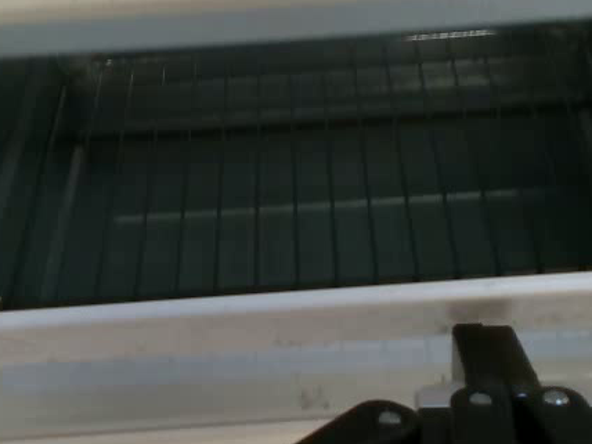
Input: how far away is the spot at (444, 423) from the camera in this shot
Tell me briefly.
Output: I'd say 13.6 cm.
Input: how far away is the spot at (51, 104) from the camera in this shot
Tell me briefly.
Output: I'd say 56.9 cm.
Input: how far away is the spot at (82, 252) from the camera in this shot
Tell me briefly.
Output: I'd say 52.3 cm.
Input: how far away is the spot at (285, 187) from the camera in this shot
Tell me briefly.
Output: I'd say 54.5 cm.
Input: how far away is the spot at (179, 10) from the camera in this shot
Tell me briefly.
Output: I'd say 23.9 cm.
Input: how far away is the spot at (179, 127) from the camera in this shot
Tell me briefly.
Output: I'd say 58.7 cm.
Input: Give the depth of the spot at (584, 262) relative to the camera. Tell me briefly.
Output: Roughly 47.6 cm from the viewpoint.
Input: Between the spot at (179, 10) and the spot at (179, 127), what's the distance? Tell me briefly.
Output: Looks like 35.1 cm.
